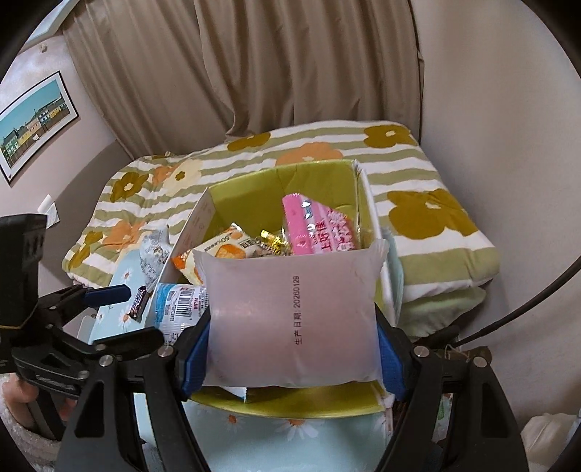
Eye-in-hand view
A straight line from the striped blanket near (429, 174) to the beige curtain near (276, 73) would be 104.4 cm long.
A straight line from the spot at (301, 219) to the spot at (279, 141) would be 100.8 cm long.
A straight line from the spot at (304, 210) to the spot at (350, 157) would be 75.1 cm long.
A straight line from the spot at (239, 114) to the spot at (162, 119) would be 68.5 cm long.
The distance between the lens and the beige curtain near (276, 73) is 103.4 cm.
The nearer to the camera, of the spot at (274, 125) and the striped blanket near (429, 174), is the striped blanket near (429, 174).
Looking at the spot at (350, 157) and the spot at (162, 119), the one further back is the spot at (162, 119).
